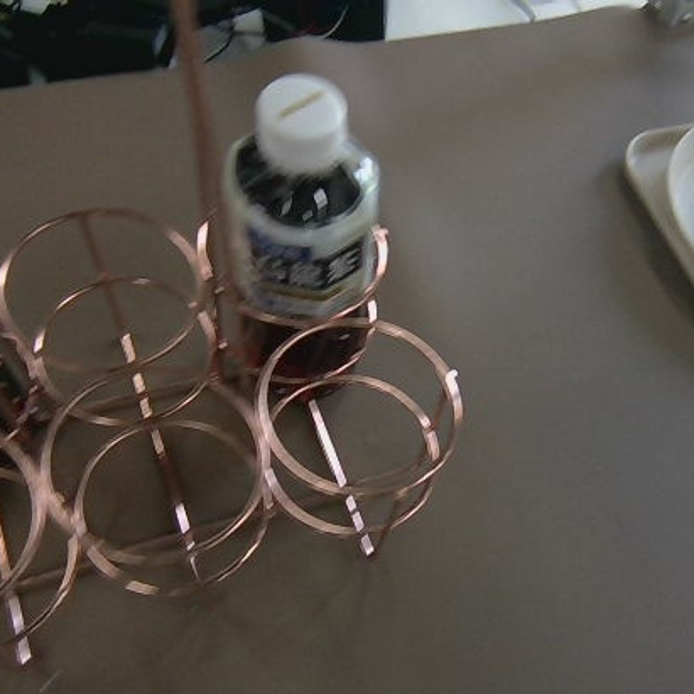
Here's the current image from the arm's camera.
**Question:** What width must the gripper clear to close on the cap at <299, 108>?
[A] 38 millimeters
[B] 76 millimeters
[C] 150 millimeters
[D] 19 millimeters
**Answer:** A

